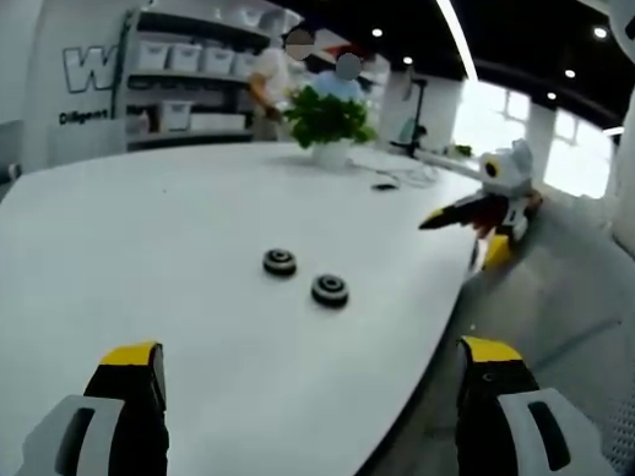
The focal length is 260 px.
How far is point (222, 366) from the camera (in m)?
0.19
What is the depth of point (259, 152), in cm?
113.3
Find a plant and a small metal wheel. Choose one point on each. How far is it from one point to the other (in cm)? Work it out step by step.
Plant: pixel (319, 119), depth ~ 88.6 cm
Small metal wheel: pixel (330, 290), depth ~ 28.0 cm
Gap in the image plane ~ 45.4 cm
Depth gap = 88.6 - 28.0 = 60.6 cm
Total distance = sqrt(gap in the image plane**2 + depth gap**2) = sqrt(45.4**2 + 60.6**2) = 75.7 cm
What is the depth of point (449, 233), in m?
0.54
